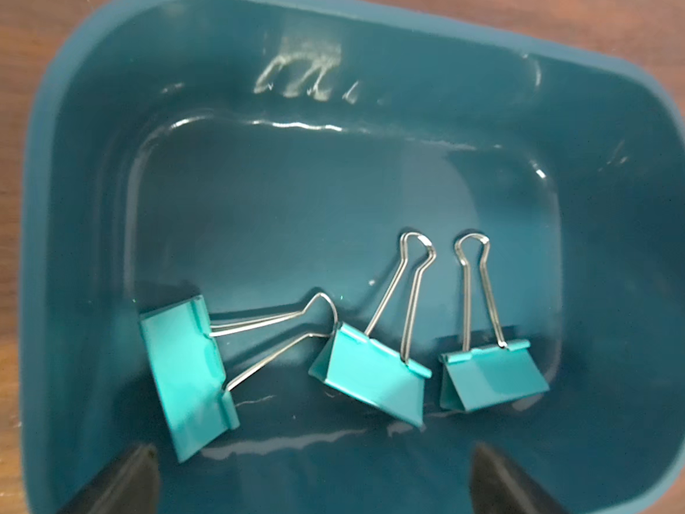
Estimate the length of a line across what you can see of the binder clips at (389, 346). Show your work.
Actual size ≈ 7.6 cm
Edges: (363, 401), (435, 251)
Size in pixels = √((435 - 363)² + (401 - 251)²) = 166 px
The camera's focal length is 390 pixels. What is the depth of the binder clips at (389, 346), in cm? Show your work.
Depth = focal length × actual size / size in pixels = 390 × 7.6 / 166 = 17.9 cm
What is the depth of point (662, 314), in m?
0.18
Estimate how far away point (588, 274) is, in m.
0.21
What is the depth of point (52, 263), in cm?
10.0
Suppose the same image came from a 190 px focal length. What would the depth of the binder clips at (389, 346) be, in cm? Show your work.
Depth = focal length × actual size / size in pixels = 190 × 7.6 / 166 = 8.7 cm
